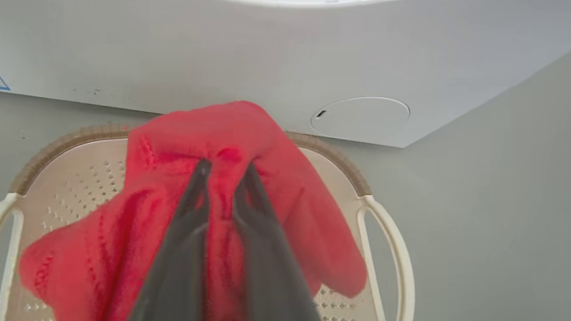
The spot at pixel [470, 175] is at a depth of 57.2 cm.
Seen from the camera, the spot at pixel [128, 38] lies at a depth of 27.5 cm.
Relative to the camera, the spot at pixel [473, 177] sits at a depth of 57.4 cm.
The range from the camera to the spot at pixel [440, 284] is 48.0 cm.
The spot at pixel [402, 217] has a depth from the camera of 50.0 cm.
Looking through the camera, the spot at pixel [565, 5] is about 26.2 cm away.
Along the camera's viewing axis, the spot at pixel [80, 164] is 26.2 cm out.
